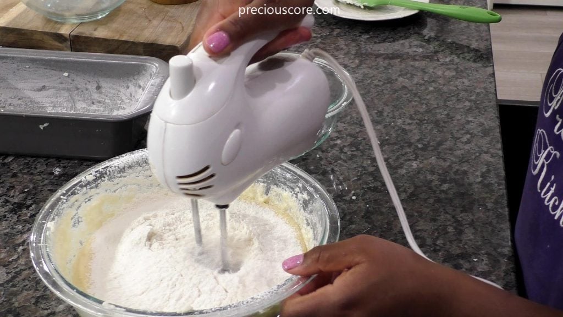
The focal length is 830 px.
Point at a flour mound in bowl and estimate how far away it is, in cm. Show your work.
Location: (182, 266)
Edges: (89, 264), (305, 244)
Span in the image = √((305 − 89)² + (264 − 244)²) = 217 px
Actual span ≈ 18.5 cm
Distance from the camera = focal length × actual span ÷ span in the image = 830 × 18.5 ÷ 217 = 70.8 cm
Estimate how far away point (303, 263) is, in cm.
63.2
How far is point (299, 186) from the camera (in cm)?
74.1
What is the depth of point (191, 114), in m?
0.553
